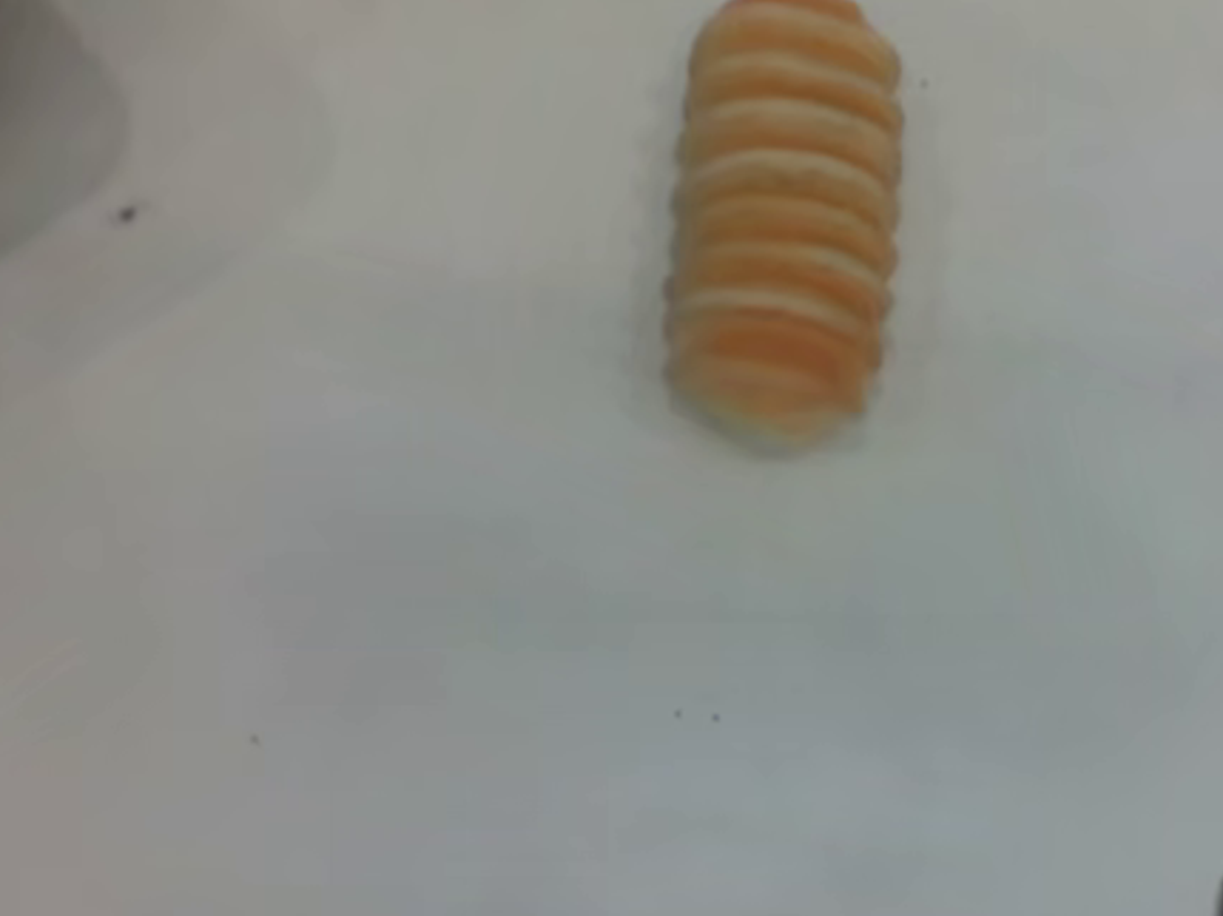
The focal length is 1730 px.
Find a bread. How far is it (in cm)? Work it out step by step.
Pixel: (786, 209)
Edge pixels: (676, 204), (897, 222)
Span in pixels = sqrt((897 - 676)^2 + (222 - 204)^2) = 222 px
Actual span ≈ 6.1 cm
Distance = focal length * actual span / span in pixels = 1730 * 6.1 / 222 = 47.5 cm
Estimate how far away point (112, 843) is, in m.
0.424
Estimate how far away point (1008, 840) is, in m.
0.433
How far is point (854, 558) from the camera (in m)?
0.466
